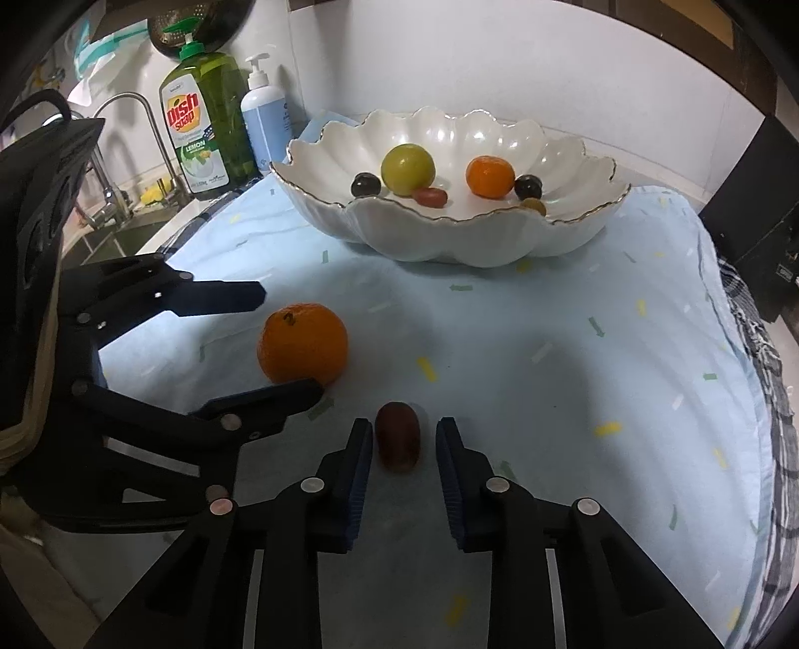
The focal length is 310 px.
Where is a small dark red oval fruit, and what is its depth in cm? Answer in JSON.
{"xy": [396, 444], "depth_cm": 12.1}
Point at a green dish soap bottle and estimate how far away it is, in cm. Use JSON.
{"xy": [207, 125], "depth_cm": 25.4}
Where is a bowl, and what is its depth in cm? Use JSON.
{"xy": [449, 219], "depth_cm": 13.4}
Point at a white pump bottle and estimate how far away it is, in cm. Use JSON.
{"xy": [264, 119], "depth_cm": 28.1}
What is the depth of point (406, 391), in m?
0.149
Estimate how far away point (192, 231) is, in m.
0.268
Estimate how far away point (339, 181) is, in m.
0.261
